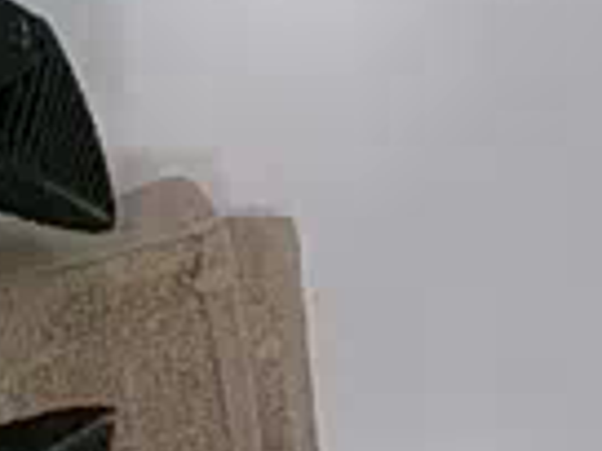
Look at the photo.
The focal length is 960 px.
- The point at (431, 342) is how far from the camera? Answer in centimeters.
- 30.9 centimeters
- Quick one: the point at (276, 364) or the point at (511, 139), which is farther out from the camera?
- the point at (511, 139)
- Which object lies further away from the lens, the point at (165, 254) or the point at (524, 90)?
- the point at (524, 90)
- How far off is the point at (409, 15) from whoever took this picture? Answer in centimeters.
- 30.4 centimeters
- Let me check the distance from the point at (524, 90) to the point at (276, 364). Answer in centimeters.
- 13.7 centimeters
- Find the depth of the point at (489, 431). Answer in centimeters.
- 32.2 centimeters
